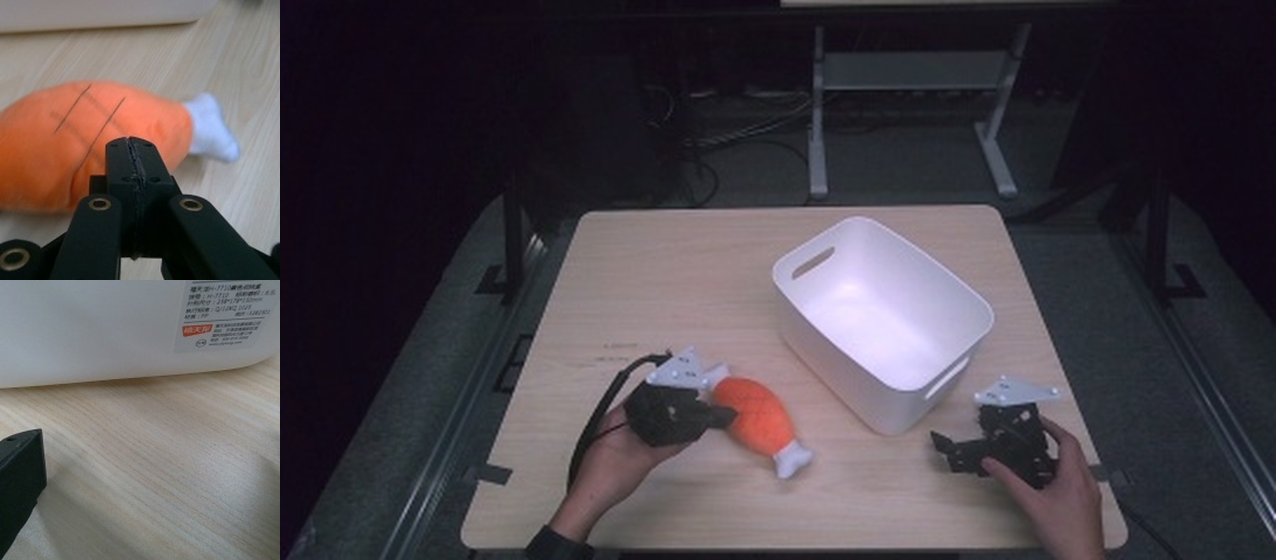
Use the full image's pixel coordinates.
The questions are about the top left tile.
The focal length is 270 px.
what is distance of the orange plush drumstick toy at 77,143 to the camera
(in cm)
It's roughly 13.1 centimeters from the lens.
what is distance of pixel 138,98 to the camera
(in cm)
It's roughly 14.3 centimeters from the lens.
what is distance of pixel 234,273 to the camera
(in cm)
It's roughly 5.2 centimeters from the lens.
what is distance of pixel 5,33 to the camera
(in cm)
It's roughly 21.7 centimeters from the lens.
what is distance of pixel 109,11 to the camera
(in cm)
It's roughly 22.1 centimeters from the lens.
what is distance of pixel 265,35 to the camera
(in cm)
It's roughly 28.2 centimeters from the lens.
